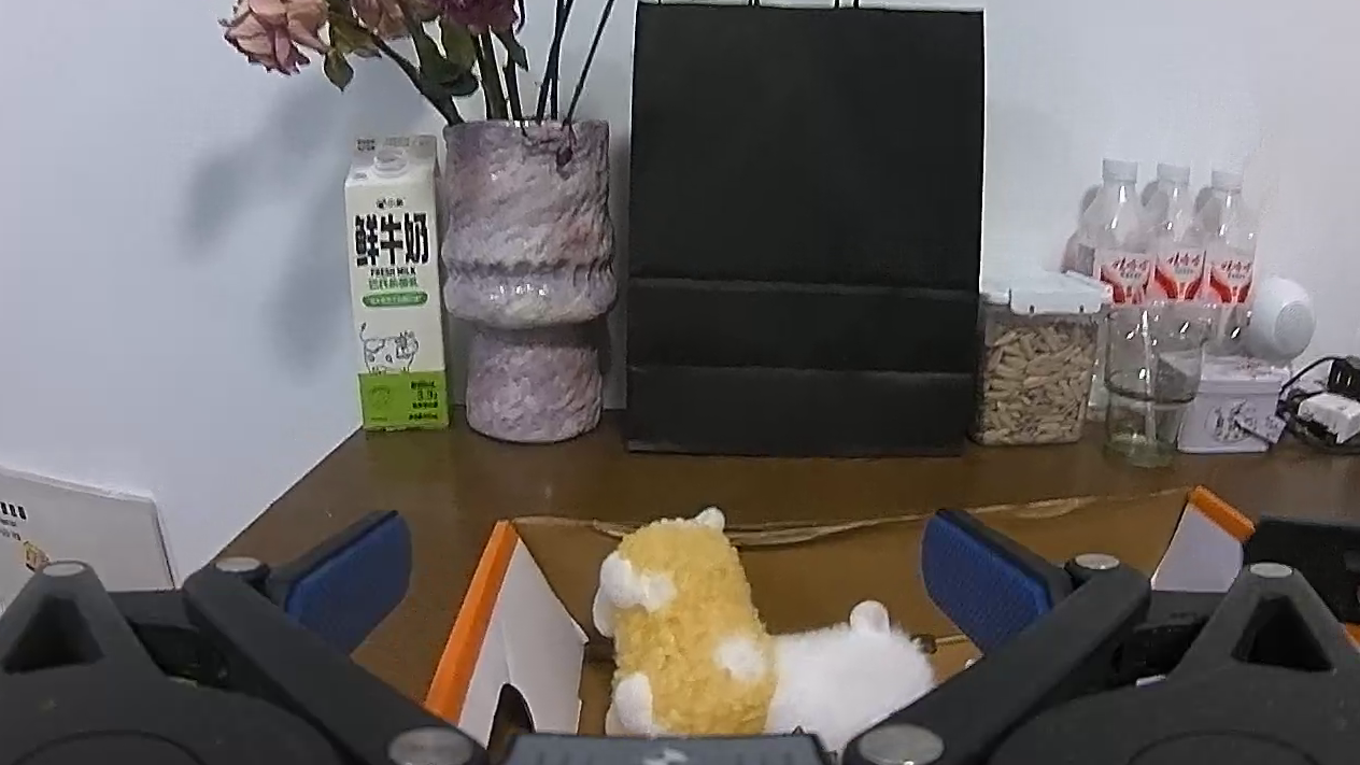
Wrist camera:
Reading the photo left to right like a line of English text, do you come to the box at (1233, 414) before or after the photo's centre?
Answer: After.
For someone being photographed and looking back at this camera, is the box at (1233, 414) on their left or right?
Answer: Left.
